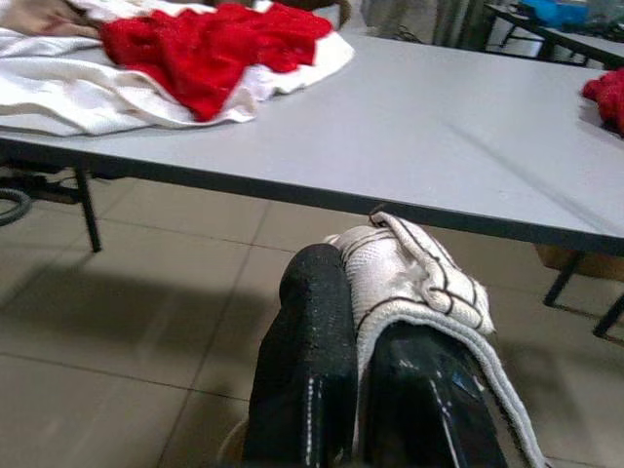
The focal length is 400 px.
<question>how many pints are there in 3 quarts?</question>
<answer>there are 6 pints in 3 quarts.</answer>
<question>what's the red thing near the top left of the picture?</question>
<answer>it's a crumpled piece of red fabric.</answer>
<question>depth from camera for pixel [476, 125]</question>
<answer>440 mm</answer>
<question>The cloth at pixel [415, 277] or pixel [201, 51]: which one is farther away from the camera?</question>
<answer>pixel [201, 51]</answer>
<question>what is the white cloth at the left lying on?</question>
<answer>on the grey table</answer>
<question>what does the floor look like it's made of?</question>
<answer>beige tiles</answer>
